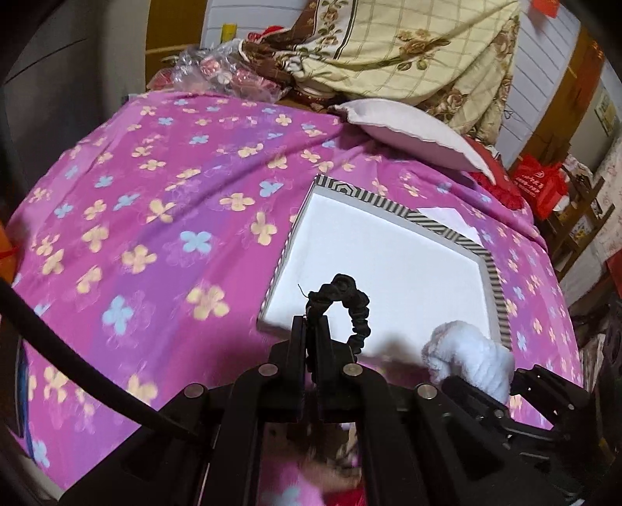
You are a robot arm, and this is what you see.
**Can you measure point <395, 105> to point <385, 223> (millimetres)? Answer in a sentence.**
Point <385, 223> lies at a distance from point <395, 105> of about 328 mm.

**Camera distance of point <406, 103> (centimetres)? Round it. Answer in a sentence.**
Along the camera's viewing axis, point <406, 103> is 64 cm out.

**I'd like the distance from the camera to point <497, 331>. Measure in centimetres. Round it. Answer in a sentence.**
Looking through the camera, point <497, 331> is about 26 cm away.

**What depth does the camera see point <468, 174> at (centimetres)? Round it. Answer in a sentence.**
The z-distance from the camera to point <468, 174> is 60 cm.

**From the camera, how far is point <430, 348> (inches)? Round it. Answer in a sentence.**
Point <430, 348> sits 5 in from the camera.

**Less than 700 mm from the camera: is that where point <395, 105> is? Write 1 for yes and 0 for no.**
1

